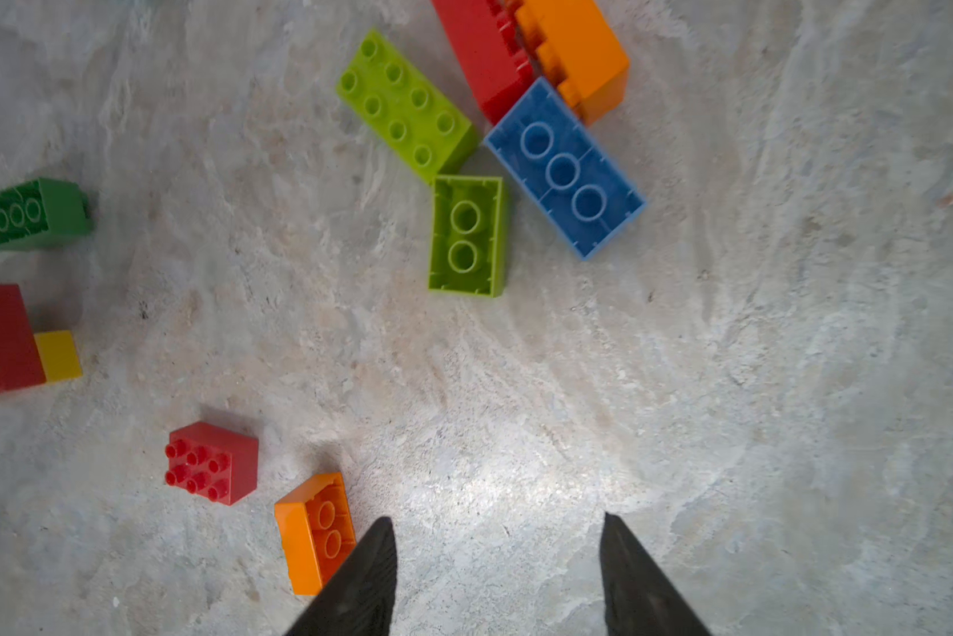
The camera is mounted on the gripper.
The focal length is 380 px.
**Question:** From the camera's viewpoint, on which side of the blue brick located at column 541, row 142 is the lime brick located at column 385, row 89 not located: left or right?
**Answer:** right

**Question:** If a person has spotted the lime brick located at column 385, row 89, is looking rightward in the picture the right advice for finding the orange lego brick located at column 568, row 34?
**Answer:** yes

**Question:** If a detector's box for the orange lego brick located at column 568, row 34 landed squarely on the dark green brick located at column 39, row 215, is the box displaced to the left or right of where it belongs?
**Answer:** left

**Question:** Which side of the dark green brick located at column 39, row 215, left or right as the camera sees it, would you poke so that it slides closer to the blue brick located at column 541, row 142?
**Answer:** left

**Question:** Suppose a depth sensor's output is colored so far things are bright and near things are dark. Which of the dark green brick located at column 39, row 215 or the blue brick located at column 541, row 142 shows up brighter?
**Answer:** the dark green brick

